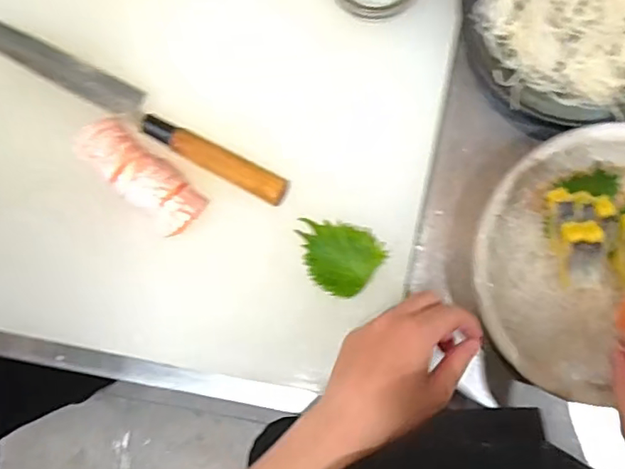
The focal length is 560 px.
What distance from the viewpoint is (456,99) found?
529 mm

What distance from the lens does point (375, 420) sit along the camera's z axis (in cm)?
35.2

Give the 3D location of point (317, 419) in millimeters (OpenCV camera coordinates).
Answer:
(4, 126, 367)

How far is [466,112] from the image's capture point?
531mm

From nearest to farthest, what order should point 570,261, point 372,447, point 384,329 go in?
point 372,447, point 384,329, point 570,261

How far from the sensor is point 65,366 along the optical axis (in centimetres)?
54.3

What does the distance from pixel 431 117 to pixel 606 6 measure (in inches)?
6.69

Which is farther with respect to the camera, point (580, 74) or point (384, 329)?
point (580, 74)

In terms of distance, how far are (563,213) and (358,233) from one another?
0.536 ft

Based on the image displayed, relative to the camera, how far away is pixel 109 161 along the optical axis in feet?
1.612

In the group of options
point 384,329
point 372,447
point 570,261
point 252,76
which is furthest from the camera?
point 252,76

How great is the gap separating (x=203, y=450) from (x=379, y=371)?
3.546ft

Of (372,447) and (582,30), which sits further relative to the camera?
(582,30)

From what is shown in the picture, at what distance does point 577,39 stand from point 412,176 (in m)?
0.176

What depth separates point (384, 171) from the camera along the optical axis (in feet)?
1.698

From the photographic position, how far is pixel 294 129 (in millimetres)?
534

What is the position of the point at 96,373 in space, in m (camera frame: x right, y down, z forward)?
(-0.200, 0.131, 0.524)

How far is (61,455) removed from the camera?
4.302 feet

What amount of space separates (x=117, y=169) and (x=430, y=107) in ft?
0.890

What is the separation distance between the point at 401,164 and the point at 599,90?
0.576 feet

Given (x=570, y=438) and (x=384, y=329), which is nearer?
(x=384, y=329)

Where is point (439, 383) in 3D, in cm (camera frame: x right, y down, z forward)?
(8.9, 10.5, 37.7)

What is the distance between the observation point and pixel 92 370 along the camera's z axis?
1.725ft
